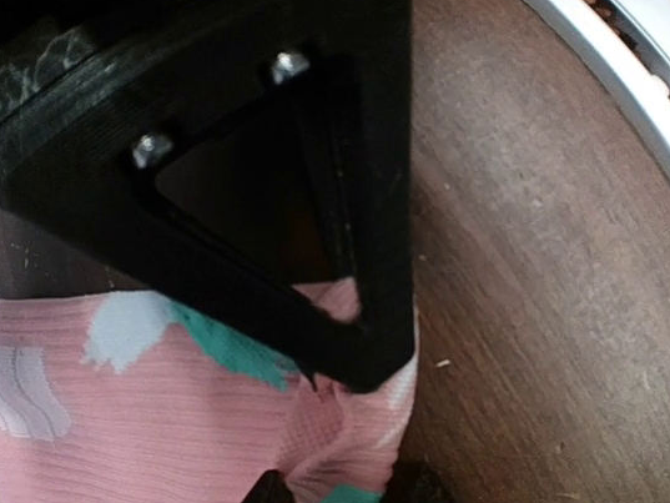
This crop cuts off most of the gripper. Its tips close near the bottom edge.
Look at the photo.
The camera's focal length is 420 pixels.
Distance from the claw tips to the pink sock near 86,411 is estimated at 3.7 inches.
